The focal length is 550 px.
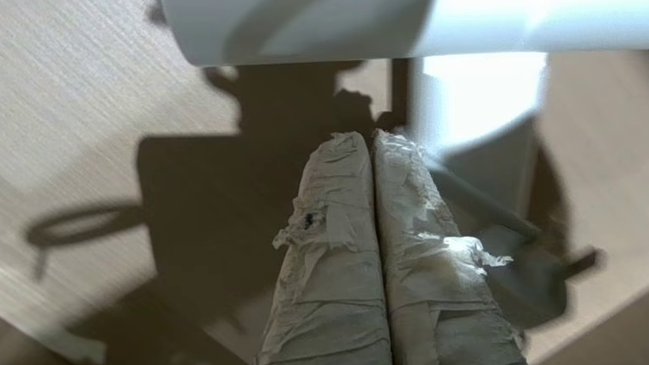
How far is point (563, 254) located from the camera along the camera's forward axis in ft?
0.692

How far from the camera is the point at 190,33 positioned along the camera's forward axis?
110 millimetres

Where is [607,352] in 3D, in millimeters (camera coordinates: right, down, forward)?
(111, 67, 214)

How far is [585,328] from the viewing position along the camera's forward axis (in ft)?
0.738

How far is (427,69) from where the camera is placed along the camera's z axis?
0.434 ft

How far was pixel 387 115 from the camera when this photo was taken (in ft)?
0.559

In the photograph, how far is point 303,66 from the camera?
0.162 metres

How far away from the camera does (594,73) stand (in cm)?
17.6

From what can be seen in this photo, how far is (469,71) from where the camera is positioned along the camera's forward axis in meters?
0.132

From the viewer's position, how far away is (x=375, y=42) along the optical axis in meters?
0.119
